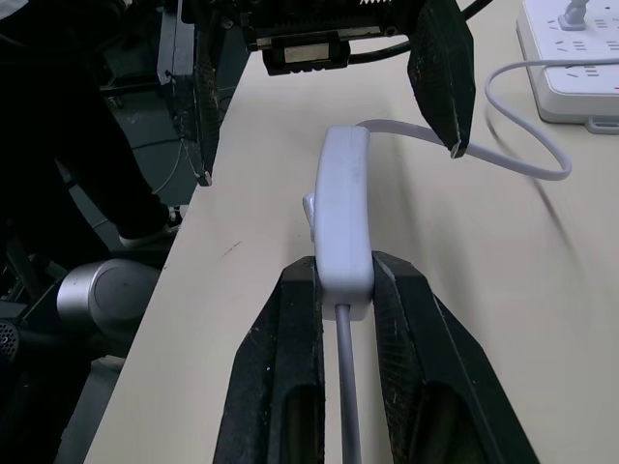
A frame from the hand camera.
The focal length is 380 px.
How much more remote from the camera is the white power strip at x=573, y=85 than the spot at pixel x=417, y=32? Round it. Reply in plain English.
Seen from the camera, the white power strip at x=573, y=85 lies further off than the spot at pixel x=417, y=32 by about 15cm.
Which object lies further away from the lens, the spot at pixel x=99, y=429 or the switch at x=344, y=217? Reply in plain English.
From the camera's viewpoint, the farther of the spot at pixel x=99, y=429 and the switch at x=344, y=217 is the spot at pixel x=99, y=429.
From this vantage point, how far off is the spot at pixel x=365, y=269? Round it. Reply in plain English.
Measured from the camera, the spot at pixel x=365, y=269 is 9cm away.
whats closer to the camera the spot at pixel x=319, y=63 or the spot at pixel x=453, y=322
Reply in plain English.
When the spot at pixel x=319, y=63 and the spot at pixel x=453, y=322 are compared by distance to the camera, the closer is the spot at pixel x=453, y=322.
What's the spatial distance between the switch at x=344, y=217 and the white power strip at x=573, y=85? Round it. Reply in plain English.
In the real scene, the switch at x=344, y=217 and the white power strip at x=573, y=85 are separated by 29cm, point to point.
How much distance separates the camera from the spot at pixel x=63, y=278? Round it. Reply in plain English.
The distance from the camera to the spot at pixel x=63, y=278 is 36cm.
